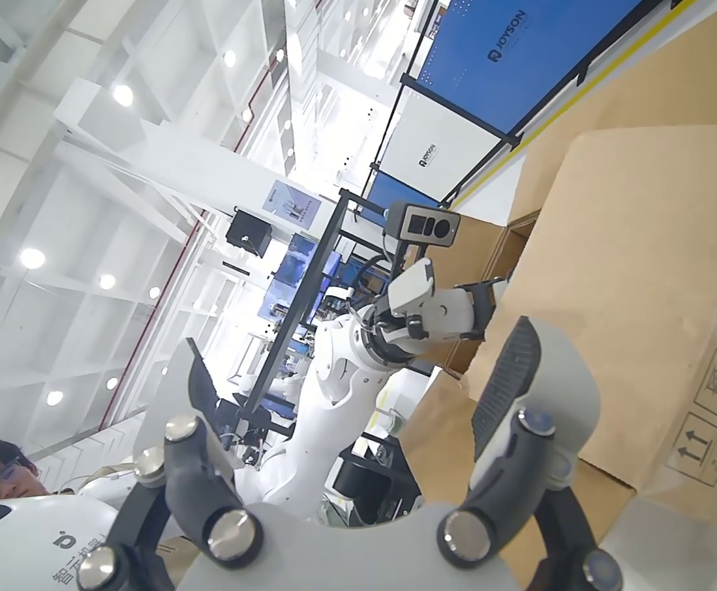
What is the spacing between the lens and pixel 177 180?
366.9 centimetres

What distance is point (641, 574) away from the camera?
24.7cm

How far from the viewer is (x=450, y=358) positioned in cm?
44.7

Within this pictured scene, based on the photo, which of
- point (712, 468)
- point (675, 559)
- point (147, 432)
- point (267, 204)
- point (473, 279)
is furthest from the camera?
point (267, 204)

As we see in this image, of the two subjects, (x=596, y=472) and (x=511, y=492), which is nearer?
(x=511, y=492)

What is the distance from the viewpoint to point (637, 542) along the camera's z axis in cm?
26.4

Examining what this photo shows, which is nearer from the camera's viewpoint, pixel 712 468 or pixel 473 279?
pixel 712 468

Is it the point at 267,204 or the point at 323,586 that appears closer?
the point at 323,586

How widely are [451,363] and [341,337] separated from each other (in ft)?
0.607

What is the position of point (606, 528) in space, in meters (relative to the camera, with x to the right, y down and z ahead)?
(0.138, 0.130, 0.157)

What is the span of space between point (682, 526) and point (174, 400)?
40.8cm

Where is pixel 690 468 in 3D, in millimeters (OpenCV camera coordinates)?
(198, 103, 163)

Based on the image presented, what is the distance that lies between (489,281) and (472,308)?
3.2 cm

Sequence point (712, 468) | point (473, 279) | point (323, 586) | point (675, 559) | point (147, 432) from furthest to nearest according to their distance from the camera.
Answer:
point (473, 279), point (675, 559), point (712, 468), point (147, 432), point (323, 586)

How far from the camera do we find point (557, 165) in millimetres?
358

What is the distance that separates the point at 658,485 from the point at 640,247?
15.1cm

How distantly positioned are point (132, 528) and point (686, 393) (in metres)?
0.255

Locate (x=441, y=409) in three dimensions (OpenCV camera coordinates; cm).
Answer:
(10.6, 15.0, 39.4)

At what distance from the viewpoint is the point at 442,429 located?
0.367m

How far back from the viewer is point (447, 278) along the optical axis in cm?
47.9

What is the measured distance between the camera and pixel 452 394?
0.391 meters

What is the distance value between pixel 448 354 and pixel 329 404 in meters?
0.183

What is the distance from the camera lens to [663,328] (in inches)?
6.94
